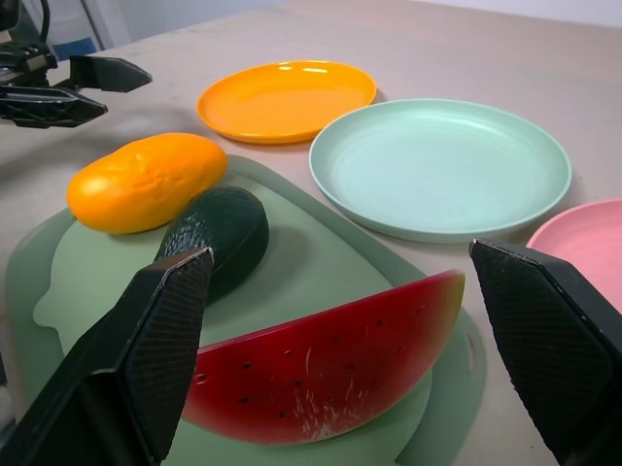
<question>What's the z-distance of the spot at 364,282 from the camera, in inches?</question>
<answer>8.8 inches.</answer>
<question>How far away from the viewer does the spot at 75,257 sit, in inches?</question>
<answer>10.4 inches.</answer>
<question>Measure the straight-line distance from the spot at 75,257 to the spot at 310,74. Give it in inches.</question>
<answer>13.8 inches.</answer>
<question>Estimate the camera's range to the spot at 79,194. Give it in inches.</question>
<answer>9.6 inches.</answer>
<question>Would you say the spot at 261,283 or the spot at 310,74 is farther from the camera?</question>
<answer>The spot at 310,74.</answer>
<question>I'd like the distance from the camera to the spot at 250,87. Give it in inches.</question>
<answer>18.7 inches.</answer>
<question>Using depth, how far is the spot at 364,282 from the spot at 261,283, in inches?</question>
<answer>2.4 inches.</answer>
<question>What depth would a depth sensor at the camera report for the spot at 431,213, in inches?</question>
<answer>10.3 inches.</answer>
